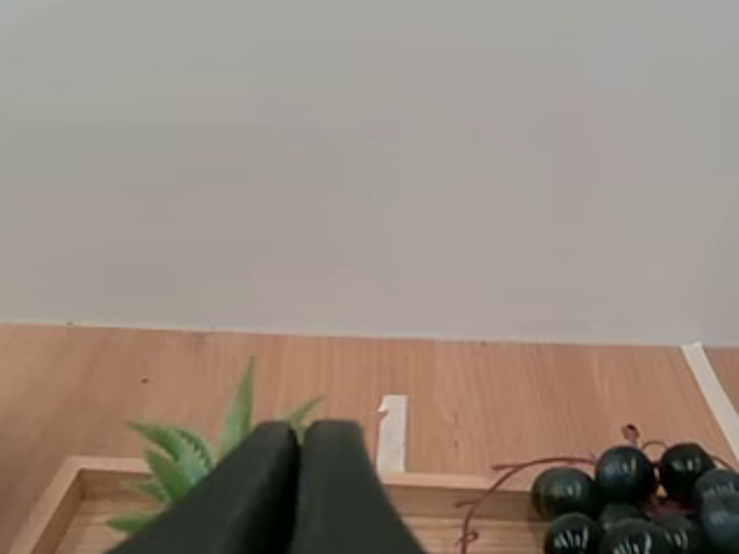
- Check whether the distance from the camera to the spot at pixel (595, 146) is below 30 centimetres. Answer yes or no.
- No
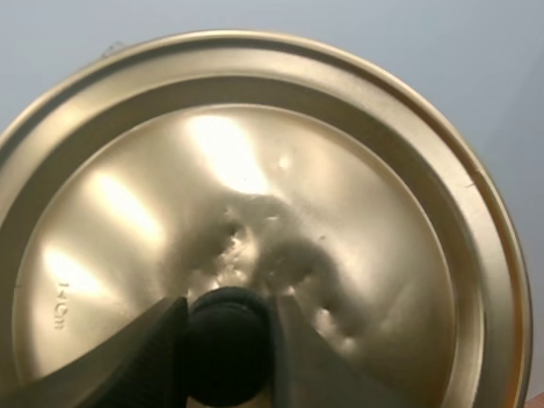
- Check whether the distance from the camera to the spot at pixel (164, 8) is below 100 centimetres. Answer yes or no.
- Yes
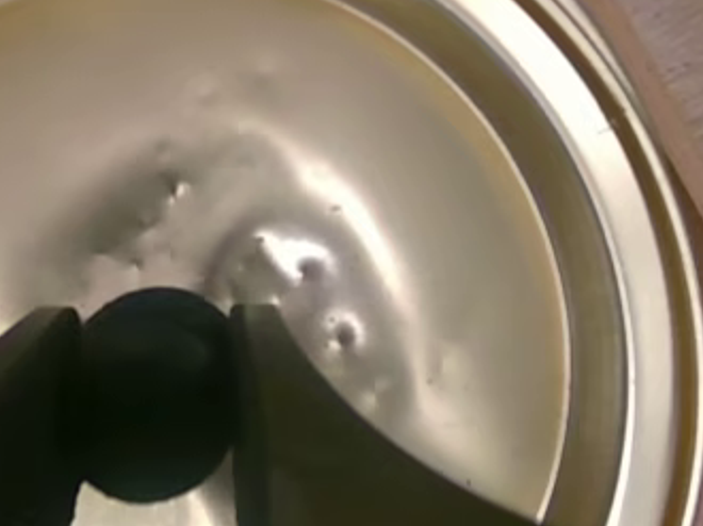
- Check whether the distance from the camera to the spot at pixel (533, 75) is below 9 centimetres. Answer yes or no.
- No
